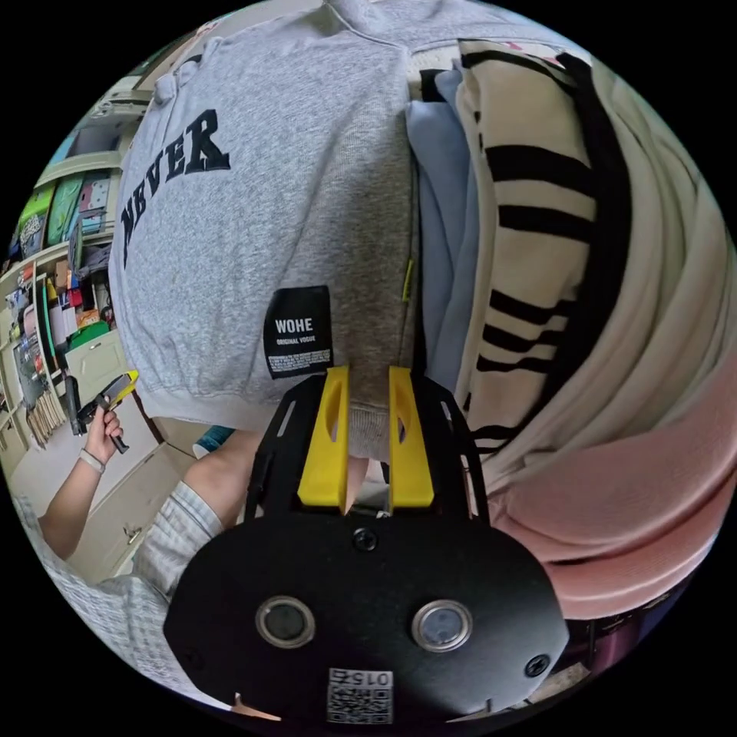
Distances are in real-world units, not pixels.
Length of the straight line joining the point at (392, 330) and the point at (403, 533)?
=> 119 millimetres.
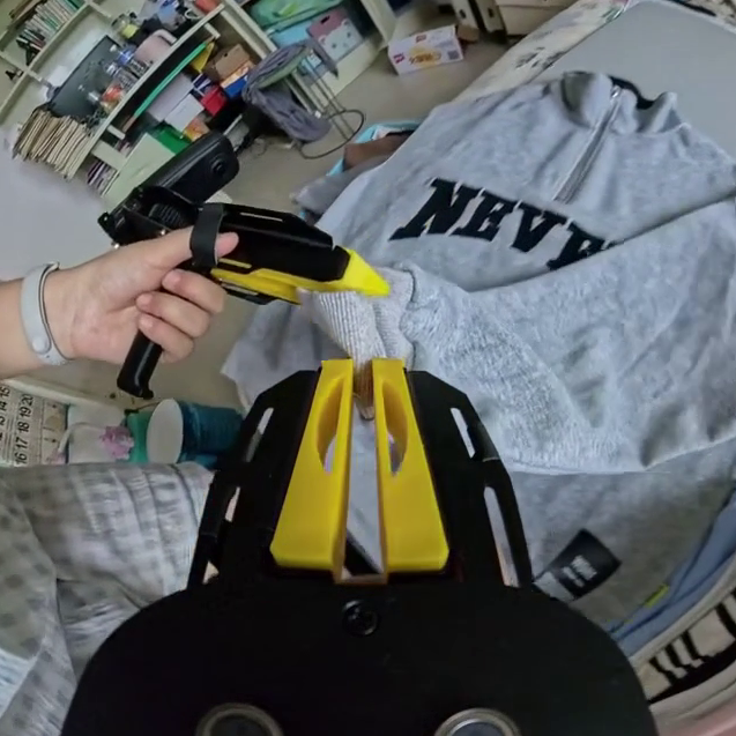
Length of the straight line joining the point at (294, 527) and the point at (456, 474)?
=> 41 millimetres.
